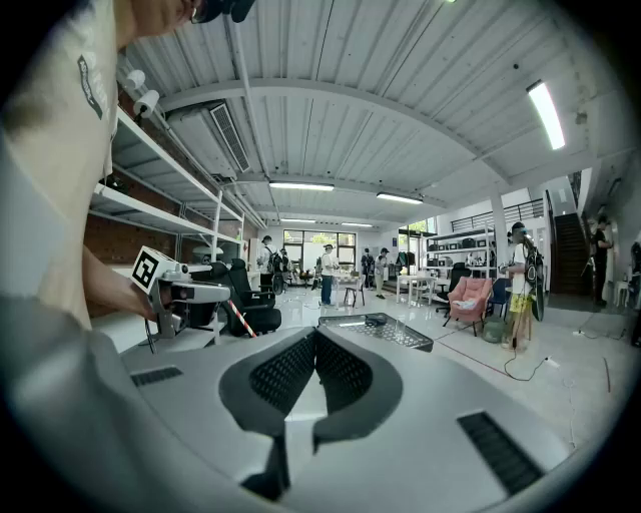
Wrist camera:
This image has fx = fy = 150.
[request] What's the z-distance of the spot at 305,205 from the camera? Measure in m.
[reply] Somewhere near 4.723 m.
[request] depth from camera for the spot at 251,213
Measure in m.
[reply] Approximately 4.332 m.
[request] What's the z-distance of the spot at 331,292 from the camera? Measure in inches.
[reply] 154.2 in from the camera.
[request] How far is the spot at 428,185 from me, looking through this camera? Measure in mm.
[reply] It's 2613 mm away.
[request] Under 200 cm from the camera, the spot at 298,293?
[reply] no
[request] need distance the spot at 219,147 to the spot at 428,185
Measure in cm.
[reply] Around 376.3 cm, point to point.
